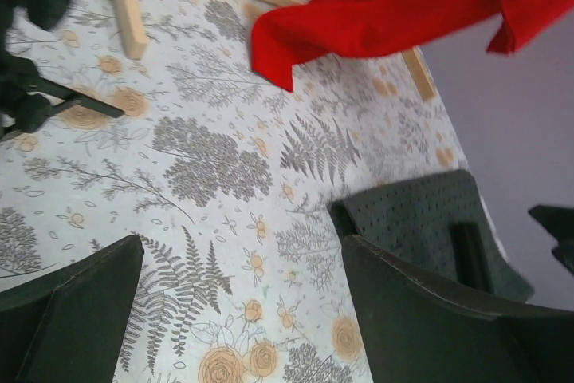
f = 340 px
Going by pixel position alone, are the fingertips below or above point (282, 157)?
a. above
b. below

b. below

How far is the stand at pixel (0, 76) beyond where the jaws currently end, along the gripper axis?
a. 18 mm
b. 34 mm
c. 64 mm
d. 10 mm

c. 64 mm

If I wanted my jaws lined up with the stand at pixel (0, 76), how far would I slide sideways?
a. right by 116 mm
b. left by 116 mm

b. left by 116 mm

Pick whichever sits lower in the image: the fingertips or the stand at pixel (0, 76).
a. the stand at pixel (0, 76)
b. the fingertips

b. the fingertips

